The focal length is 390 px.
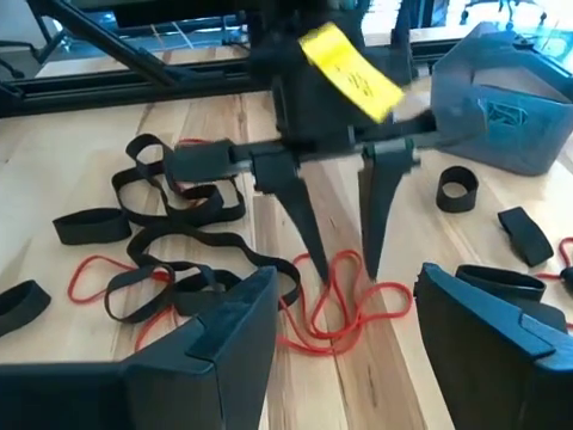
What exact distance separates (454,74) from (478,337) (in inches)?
17.37

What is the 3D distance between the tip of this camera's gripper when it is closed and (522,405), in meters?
0.055

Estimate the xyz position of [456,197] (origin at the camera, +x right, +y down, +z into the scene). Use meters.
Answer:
(0.145, -0.015, 0.319)

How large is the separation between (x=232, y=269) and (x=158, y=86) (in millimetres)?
331

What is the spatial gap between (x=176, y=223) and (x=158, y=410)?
0.973 ft

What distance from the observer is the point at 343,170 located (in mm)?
388

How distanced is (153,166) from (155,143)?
43mm

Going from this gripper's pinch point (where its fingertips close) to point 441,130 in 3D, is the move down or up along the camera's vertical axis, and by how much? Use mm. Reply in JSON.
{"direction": "up", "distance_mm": 66}

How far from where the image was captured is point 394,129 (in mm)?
228

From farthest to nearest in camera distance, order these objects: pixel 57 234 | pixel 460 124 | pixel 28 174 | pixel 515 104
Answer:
pixel 28 174
pixel 57 234
pixel 515 104
pixel 460 124

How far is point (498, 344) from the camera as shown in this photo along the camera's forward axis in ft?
0.207

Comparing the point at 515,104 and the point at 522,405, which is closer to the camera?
the point at 522,405

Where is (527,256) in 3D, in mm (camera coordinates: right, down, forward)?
(182, 31, 279)

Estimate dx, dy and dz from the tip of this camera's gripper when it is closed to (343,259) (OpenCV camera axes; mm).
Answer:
(26, 17, 195)

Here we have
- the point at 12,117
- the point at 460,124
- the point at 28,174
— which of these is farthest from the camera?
the point at 12,117

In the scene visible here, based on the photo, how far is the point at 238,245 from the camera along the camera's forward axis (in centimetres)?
31.8

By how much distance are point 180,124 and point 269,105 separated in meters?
0.112

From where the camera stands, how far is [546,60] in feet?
1.553

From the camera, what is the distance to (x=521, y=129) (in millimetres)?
334

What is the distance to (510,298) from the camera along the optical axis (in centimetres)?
24.6

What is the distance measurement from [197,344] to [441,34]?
709mm

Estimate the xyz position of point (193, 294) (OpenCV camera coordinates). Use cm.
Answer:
(-6.3, 5.5, 27.1)

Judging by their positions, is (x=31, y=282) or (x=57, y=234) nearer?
(x=31, y=282)

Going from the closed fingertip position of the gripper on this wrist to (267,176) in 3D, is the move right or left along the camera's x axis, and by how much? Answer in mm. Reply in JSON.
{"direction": "left", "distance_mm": 29}

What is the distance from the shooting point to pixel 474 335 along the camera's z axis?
70 mm

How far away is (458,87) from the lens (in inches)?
13.84

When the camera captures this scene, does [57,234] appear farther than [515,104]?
Yes
